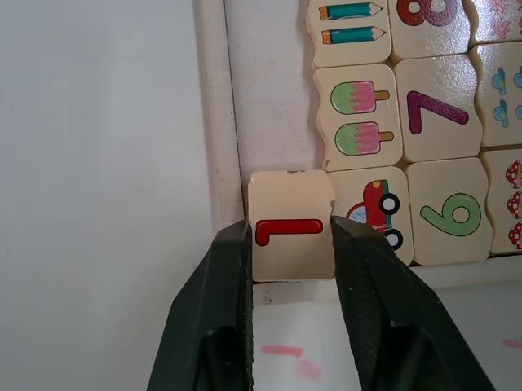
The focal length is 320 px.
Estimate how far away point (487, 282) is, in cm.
11.4
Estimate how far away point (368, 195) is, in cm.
10.9
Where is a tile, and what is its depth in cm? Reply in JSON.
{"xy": [449, 189], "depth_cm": 11.0}
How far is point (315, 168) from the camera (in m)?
0.110
